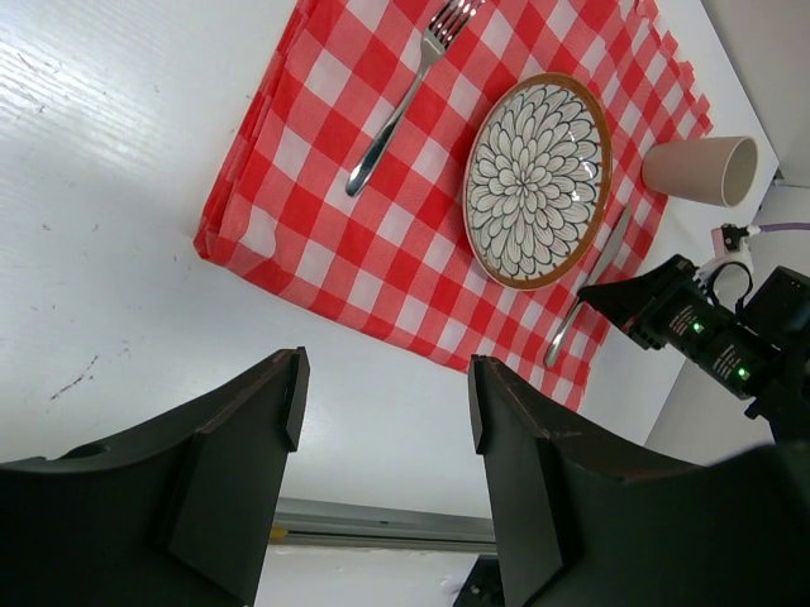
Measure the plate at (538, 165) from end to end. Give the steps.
Actual span ≈ 20.4 cm
Edges: (510, 285), (565, 75)
Span in pixels = √((565 − 510)² + (285 − 75)²) = 217 px
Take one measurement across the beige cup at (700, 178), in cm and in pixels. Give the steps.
Actual span ≈ 7.0 cm
Edges: (700, 139), (700, 201)
Span in pixels = 201 − 139 = 62 px
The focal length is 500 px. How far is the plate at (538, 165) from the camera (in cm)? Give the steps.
Depth = focal length × actual span / span in pixels = 500 × 20.4 / 217 = 47.0 cm
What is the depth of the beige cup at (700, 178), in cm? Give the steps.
Depth = focal length × actual span / span in pixels = 500 × 7.0 / 62 = 56.5 cm
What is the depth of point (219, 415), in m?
0.10
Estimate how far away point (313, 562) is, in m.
0.49
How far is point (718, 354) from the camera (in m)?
0.47
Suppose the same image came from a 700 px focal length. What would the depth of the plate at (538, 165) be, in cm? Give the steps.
Depth = focal length × actual span / span in pixels = 700 × 20.4 / 217 = 65.8 cm
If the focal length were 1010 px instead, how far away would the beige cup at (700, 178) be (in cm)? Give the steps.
Depth = focal length × actual span / span in pixels = 1010 × 7.0 / 62 = 114.0 cm
